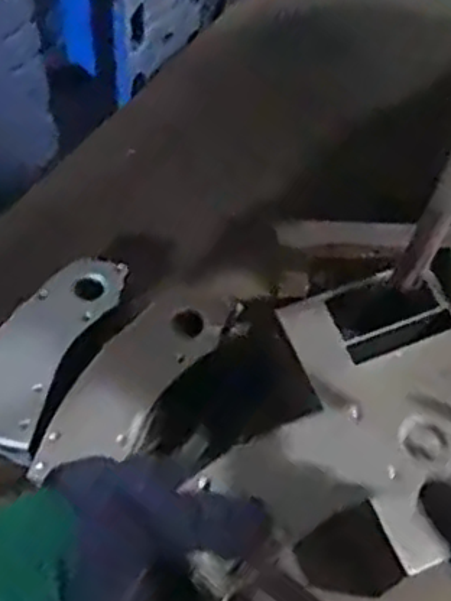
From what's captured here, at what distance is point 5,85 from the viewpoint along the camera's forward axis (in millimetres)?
1067

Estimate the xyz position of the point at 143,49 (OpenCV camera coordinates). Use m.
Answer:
(-0.101, -0.311, 1.033)

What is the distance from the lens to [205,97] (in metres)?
0.820

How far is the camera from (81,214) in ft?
2.557

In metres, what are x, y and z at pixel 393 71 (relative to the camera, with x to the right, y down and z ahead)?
(0.165, -0.225, 0.817)

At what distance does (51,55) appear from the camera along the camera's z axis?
1091 millimetres

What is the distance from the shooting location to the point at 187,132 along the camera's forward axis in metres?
0.814

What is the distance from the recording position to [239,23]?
0.829m

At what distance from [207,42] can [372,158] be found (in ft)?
0.656

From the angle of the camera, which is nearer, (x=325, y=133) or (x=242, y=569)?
(x=242, y=569)

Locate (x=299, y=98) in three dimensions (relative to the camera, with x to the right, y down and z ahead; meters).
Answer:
(0.074, -0.200, 0.827)

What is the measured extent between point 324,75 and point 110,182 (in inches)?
9.34

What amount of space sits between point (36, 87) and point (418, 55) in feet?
1.753

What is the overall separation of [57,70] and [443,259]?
2.321 ft

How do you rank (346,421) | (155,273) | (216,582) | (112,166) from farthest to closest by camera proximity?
1. (112,166)
2. (155,273)
3. (346,421)
4. (216,582)

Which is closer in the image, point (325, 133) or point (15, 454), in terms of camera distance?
point (15, 454)

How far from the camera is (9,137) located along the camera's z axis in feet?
3.720

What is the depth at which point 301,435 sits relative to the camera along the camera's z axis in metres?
0.487

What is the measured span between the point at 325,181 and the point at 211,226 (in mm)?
121

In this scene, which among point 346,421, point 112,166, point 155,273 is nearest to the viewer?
point 346,421

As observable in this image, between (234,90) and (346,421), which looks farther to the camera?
(234,90)

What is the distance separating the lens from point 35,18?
1033 mm
